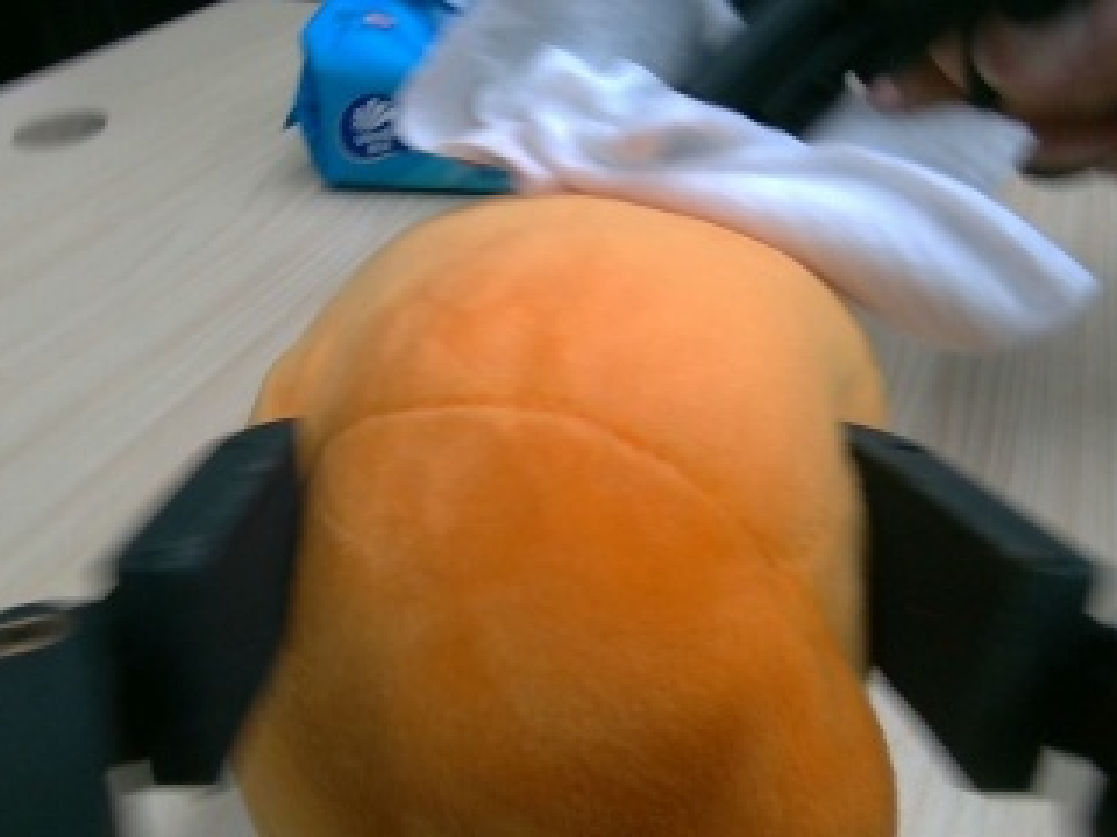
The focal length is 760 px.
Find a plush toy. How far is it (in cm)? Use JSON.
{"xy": [577, 378], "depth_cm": 7.6}
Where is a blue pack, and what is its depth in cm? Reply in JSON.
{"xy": [364, 36], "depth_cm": 31.2}
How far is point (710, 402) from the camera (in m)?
0.076
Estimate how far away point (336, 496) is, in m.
0.080
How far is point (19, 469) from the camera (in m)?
0.229
